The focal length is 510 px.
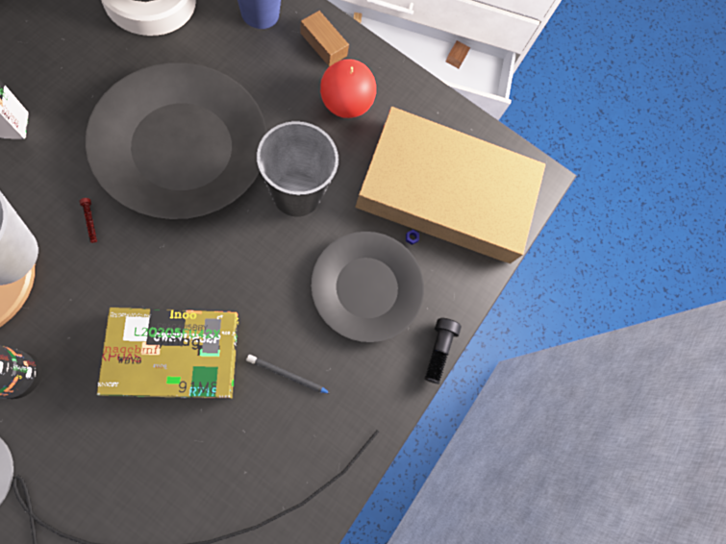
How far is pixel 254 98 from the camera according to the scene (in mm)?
700

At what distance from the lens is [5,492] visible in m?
0.53

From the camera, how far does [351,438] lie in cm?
59.7

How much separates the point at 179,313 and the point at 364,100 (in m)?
0.35

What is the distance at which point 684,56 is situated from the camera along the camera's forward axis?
2.05m

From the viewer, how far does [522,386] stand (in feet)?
4.21

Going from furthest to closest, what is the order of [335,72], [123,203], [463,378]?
[463,378] → [335,72] → [123,203]

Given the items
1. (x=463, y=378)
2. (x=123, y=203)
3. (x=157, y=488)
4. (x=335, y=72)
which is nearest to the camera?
(x=157, y=488)

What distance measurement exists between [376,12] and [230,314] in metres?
1.42

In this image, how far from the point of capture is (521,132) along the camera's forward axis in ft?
6.07

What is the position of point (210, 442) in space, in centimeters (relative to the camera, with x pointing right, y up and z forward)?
(-17.1, -19.1, 57.5)

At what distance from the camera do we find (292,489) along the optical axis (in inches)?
22.57

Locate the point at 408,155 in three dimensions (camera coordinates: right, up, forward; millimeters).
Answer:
(58, 150, 663)

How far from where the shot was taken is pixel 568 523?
75.5cm

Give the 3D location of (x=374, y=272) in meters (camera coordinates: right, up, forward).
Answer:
(0.015, -0.001, 0.652)

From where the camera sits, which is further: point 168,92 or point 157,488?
point 168,92

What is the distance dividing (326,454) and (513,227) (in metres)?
0.36

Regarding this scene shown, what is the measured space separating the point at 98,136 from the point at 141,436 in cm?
36.4

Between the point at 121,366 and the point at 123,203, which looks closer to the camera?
the point at 121,366

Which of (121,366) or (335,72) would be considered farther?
(335,72)

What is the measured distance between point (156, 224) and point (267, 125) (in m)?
0.20

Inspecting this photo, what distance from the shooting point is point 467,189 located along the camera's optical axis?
2.169ft

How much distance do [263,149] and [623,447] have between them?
66.1cm
